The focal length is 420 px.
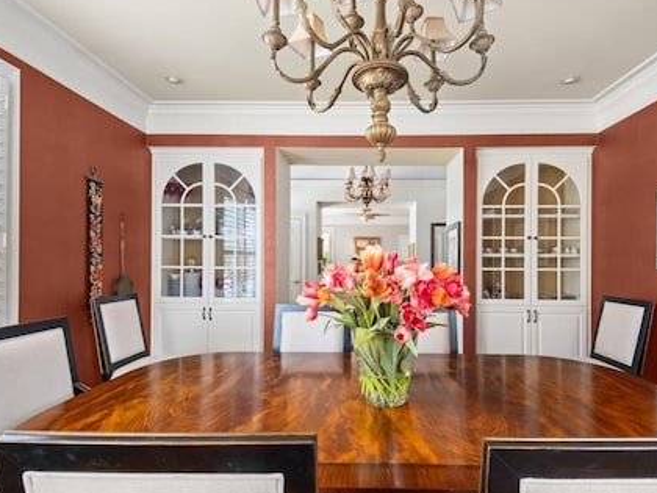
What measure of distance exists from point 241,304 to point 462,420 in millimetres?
2773

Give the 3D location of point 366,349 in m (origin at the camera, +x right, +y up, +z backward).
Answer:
(0.12, -0.32, -1.28)

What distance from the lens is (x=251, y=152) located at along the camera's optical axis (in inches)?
147

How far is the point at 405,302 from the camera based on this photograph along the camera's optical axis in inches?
47.4

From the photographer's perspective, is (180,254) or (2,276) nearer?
(2,276)

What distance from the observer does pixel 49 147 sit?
103 inches

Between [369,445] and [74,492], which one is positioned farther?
[369,445]

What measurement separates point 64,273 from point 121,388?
151 cm

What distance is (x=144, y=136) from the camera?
3.77m

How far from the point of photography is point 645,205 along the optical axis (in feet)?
9.28

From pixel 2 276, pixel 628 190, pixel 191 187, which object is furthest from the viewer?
pixel 191 187

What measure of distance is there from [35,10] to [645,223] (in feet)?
13.0

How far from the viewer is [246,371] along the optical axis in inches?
68.7

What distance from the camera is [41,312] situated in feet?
8.26

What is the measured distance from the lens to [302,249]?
679cm

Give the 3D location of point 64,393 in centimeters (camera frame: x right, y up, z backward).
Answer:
(-103, -58, -170)

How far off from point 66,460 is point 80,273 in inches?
103

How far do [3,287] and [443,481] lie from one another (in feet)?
7.86

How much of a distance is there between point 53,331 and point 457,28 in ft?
8.11

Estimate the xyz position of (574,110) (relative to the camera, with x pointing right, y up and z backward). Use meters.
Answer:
(2.06, 1.13, -3.41)

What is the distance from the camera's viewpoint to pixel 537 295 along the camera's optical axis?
349cm

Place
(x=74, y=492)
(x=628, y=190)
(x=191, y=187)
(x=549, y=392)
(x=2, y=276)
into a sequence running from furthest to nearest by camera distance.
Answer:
(x=191, y=187) > (x=628, y=190) > (x=2, y=276) > (x=549, y=392) > (x=74, y=492)

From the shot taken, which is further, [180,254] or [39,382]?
[180,254]
